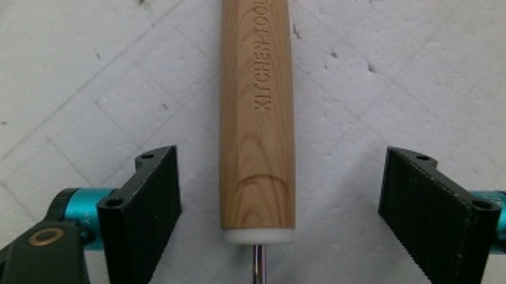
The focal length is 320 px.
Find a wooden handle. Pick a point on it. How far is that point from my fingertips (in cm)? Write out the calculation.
Where the fingertips would meet: at (277, 174), depth: about 11.4 cm
Wooden handle: at (258, 158), depth: about 8.9 cm
Ahead = object depth - fingertip depth = 8.9 - 11.4 = -2.5 cm
Right of the fingertips: about -0.7 cm
Down from the fingertips: about -0.6 cm
Straight-line distance = sqrt(ahead^2 + right^2 + down^2) = sqrt((-2.5)^2 + (-0.7)^2 + (-0.6)^2) = 2.7 cm
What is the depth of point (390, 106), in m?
0.114
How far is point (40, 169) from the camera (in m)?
0.106
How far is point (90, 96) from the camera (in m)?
0.112
